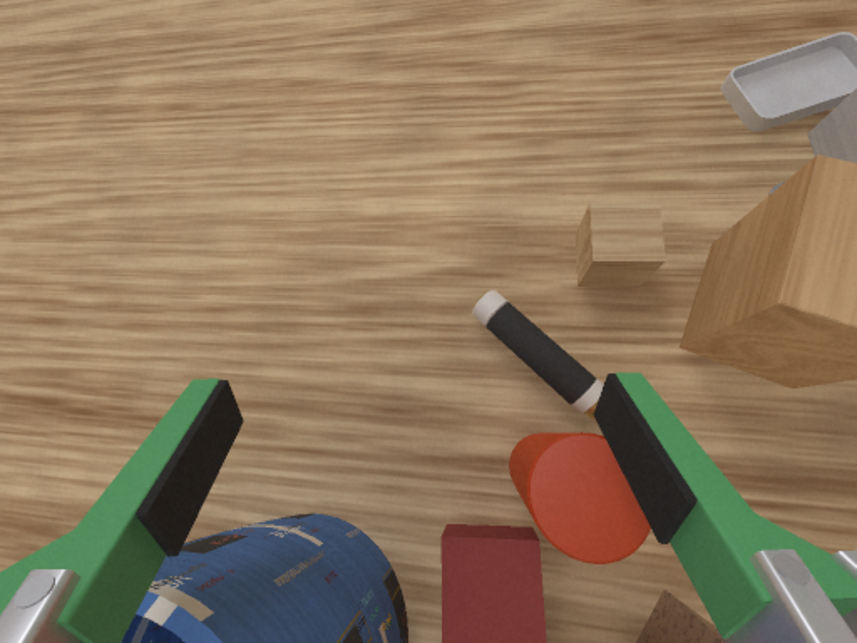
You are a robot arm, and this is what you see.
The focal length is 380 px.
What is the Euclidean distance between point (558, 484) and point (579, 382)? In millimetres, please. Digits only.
83
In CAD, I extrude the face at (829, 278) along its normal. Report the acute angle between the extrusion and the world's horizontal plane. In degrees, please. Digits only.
90
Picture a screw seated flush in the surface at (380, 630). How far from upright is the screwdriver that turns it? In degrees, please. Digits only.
86
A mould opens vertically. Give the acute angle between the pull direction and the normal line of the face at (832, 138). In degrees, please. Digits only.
90
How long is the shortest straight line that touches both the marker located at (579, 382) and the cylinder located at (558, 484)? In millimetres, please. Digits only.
15
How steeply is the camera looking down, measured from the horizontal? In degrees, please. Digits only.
72
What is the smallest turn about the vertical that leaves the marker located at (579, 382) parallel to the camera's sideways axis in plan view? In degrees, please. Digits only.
46
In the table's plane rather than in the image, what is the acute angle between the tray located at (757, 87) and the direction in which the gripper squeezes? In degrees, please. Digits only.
14
